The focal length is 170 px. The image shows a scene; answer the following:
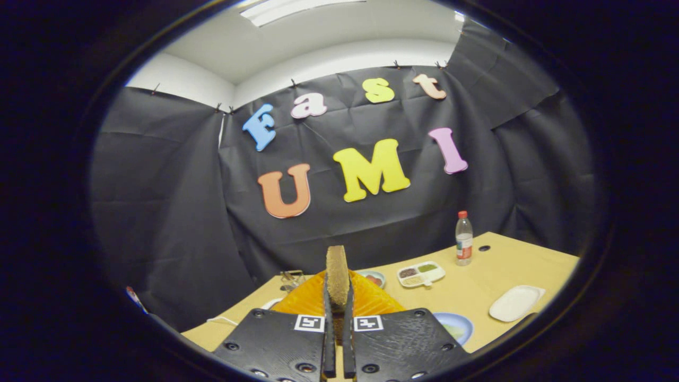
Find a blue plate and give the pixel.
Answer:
(459, 323)

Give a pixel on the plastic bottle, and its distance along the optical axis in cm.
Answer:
(463, 238), 46.2 cm

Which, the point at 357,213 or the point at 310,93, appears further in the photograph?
the point at 310,93

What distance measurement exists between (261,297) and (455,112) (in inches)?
61.11

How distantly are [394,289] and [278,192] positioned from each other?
78.9 cm

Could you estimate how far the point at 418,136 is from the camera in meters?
0.867

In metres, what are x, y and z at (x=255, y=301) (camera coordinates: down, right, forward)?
(0.492, -0.354, 0.469)

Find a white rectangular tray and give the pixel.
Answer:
(515, 303)

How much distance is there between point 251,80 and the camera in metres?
1.161

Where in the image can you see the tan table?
(509, 260)

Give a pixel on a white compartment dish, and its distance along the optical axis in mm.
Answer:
(421, 274), 505 mm

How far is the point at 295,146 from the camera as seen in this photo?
94.4 cm

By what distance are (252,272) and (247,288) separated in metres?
0.133

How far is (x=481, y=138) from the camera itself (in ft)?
2.463

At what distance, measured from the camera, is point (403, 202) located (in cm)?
84.7

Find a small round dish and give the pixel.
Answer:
(374,275)

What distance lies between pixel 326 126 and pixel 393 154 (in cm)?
43.1

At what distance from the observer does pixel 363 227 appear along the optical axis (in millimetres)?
854

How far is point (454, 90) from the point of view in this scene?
0.788 metres

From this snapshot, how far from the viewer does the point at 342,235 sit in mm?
857

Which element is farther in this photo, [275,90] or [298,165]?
[275,90]

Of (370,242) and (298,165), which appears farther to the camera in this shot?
(298,165)

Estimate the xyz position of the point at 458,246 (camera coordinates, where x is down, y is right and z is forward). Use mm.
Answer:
(215, 403, 479)
